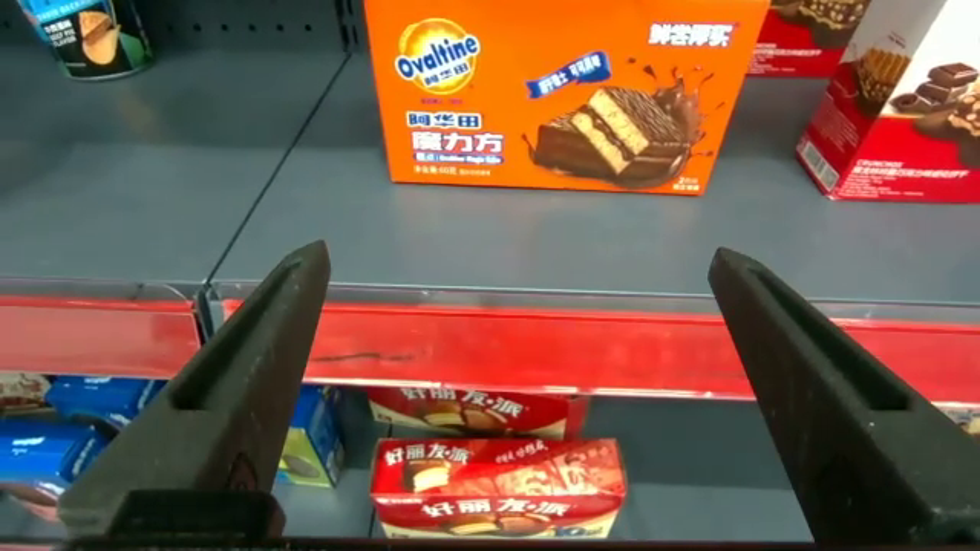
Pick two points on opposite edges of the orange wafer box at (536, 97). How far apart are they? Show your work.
Physical size ≈ 18.4 cm
Endpoints: (378, 97), (737, 97)
Size in pixels = 737 - 378 = 359 px
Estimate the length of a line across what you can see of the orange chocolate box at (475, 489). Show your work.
Physical size ≈ 25.6 cm
Endpoints: (372, 489), (625, 489)
Size in pixels = 625 - 372 = 253 px
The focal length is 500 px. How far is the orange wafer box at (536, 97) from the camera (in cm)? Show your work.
Depth = focal length × physical size / size in pixels = 500 × 18.4 / 359 = 25.6 cm
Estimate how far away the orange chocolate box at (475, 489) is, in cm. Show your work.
Depth = focal length × physical size / size in pixels = 500 × 25.6 / 253 = 50.6 cm
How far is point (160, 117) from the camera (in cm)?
36.7
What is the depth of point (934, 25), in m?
0.217
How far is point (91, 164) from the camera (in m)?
0.321
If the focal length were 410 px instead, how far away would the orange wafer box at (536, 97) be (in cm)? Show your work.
Depth = focal length × physical size / size in pixels = 410 × 18.4 / 359 = 21.0 cm
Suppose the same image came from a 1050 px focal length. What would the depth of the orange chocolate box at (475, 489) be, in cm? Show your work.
Depth = focal length × physical size / size in pixels = 1050 × 25.6 / 253 = 106.2 cm
